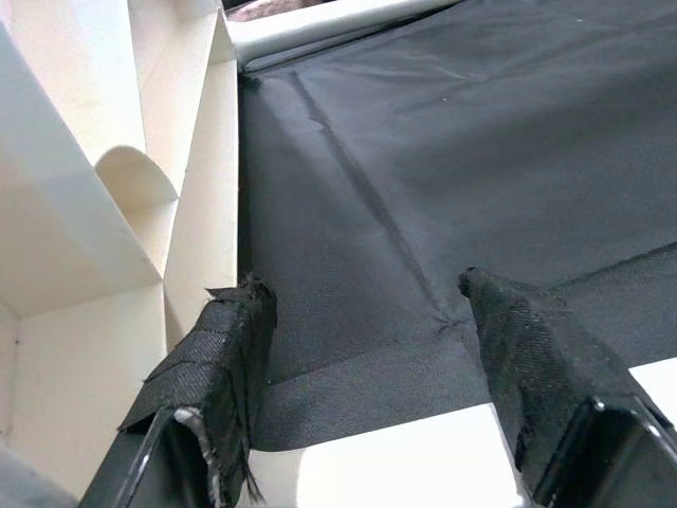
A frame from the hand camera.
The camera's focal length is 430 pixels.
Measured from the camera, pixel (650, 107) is 253 millimetres away.
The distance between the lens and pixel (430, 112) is 315 millimetres.
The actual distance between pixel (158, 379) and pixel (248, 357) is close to 17 millimetres.
